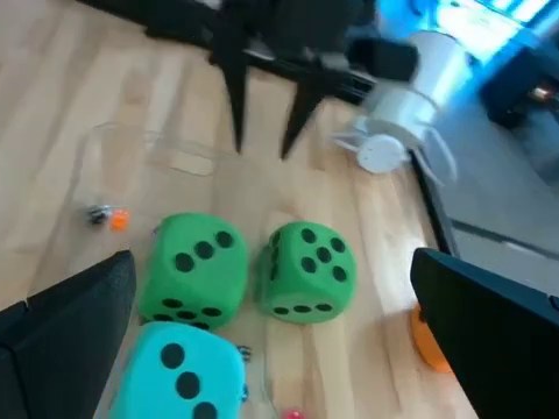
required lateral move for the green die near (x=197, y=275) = left
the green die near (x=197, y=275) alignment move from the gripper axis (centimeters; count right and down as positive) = (-4.9, 9.5)
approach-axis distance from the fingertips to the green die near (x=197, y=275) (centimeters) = 16.2
